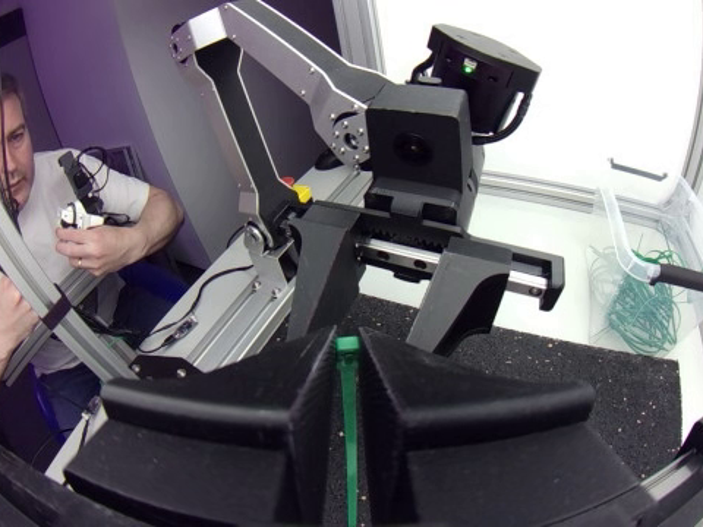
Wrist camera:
Prompt: What distance separates the point at (x=167, y=362) from the camera?
Options: 65.5 inches | 15.8 inches | 133.2 inches | 32.2 inches
Response: 15.8 inches

Prompt: Checking: how far is the point at (x=120, y=31) from the point at (x=167, y=362)?
Options: 50.1 inches | 86.6 inches
Response: 50.1 inches

Prompt: How far off is the point at (x=179, y=131) from the point at (x=325, y=343)?
Options: 59.4 inches | 107.1 inches | 348.0 inches | 193.1 inches
Response: 59.4 inches

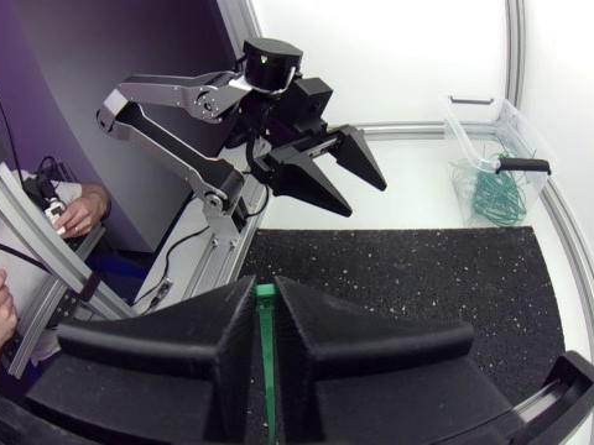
Prompt: What distance separates the point at (x=194, y=215) from the camera?
Options: 3.5 inches | 6.9 inches | 26.7 inches | 13.6 inches
Response: 26.7 inches

Prompt: Checking: how far is the point at (x=383, y=100) from the point at (x=194, y=215)?
Options: 67.3 inches | 23.5 inches | 13.9 inches | 39.7 inches
Response: 23.5 inches

Prompt: How far off is the point at (x=364, y=20) from the point at (x=291, y=21)?
Options: 34.1 inches | 7.3 inches | 15.8 inches
Response: 7.3 inches

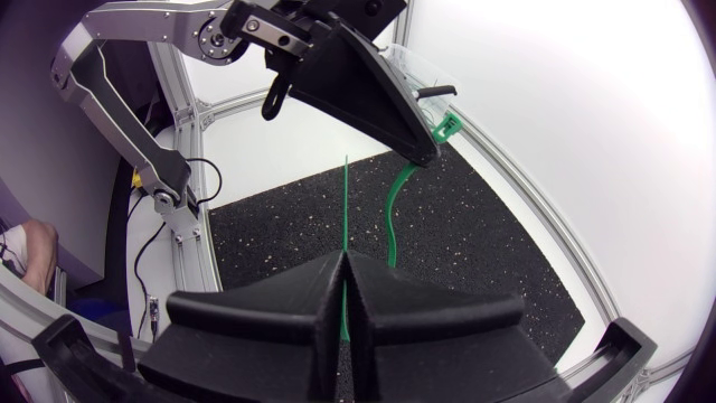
Prompt: What distance separates the point at (x=487, y=13) from the camera?
Options: 8.8 inches | 17.9 inches
Response: 17.9 inches

Prompt: Checking: how far is the point at (x=288, y=199) from the point at (x=540, y=231)?
Options: 22.8 inches | 48.0 inches
Response: 22.8 inches

Prompt: How far off is the point at (x=514, y=268) from the point at (x=484, y=292)?
Options: 37.6 inches | 7.9 inches | 3.6 inches | 17.2 inches
Response: 3.6 inches

